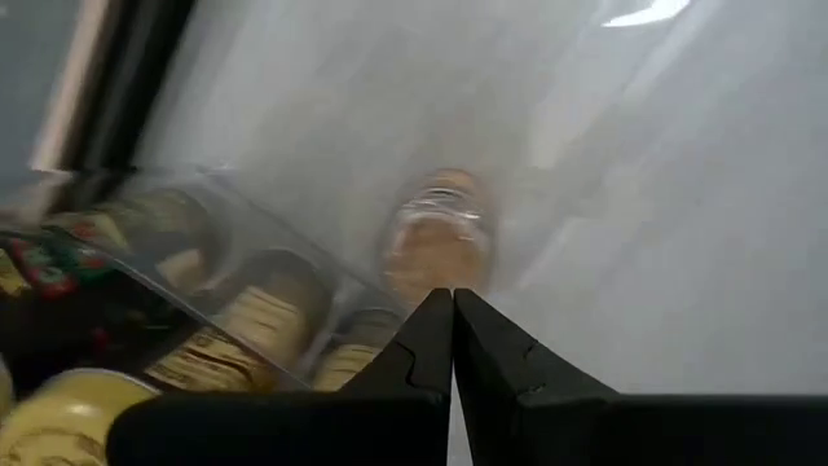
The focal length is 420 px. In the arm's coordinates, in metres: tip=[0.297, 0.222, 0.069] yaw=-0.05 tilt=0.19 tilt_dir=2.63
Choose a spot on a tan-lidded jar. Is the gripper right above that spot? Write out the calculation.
Tan-lidded jar: at (56, 427)
Spot straight below the gripper: (462, 272)
Error right in the picture ≈ -0.085 m
Error up in the picture ≈ -0.018 m
Picture right, in the arm's axes = (cos(yaw), sin(yaw)) = (cos(-0.05), sin(-0.05)) = (0.999, -0.050)
Picture up, in the arm's axes = (-sin(yaw), cos(yaw)) = (0.050, 0.999)
Move = error right × picture right + error up × picture up = -0.085 × (0.999, -0.050) + (-0.018) × (0.050, 0.999) = (-0.086, -0.014) m
Goal = tip + move = (0.297, 0.222) + (-0.086, -0.014) = (0.211, 0.208) m
Length of the move = √((-0.086)² + (-0.014)²) = 0.087 m
Lined up (within 0.02 m)? 0.087 ≥ 0.02, so no
